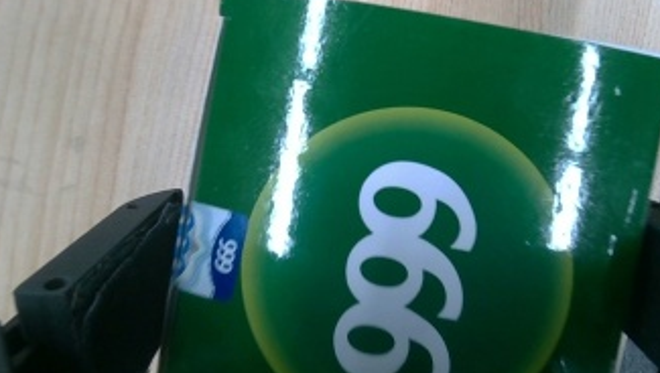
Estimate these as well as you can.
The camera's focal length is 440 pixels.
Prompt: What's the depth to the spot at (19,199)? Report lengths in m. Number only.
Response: 0.160

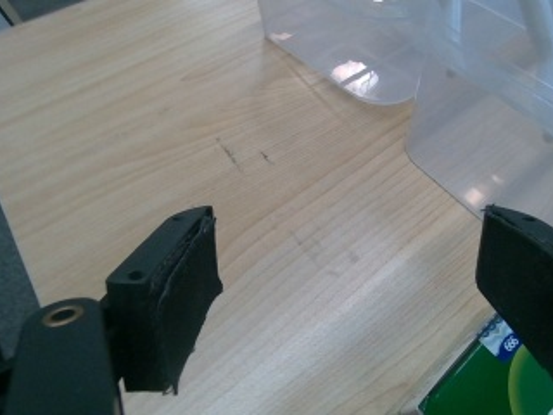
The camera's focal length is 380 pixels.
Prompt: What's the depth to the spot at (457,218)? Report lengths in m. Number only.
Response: 0.240

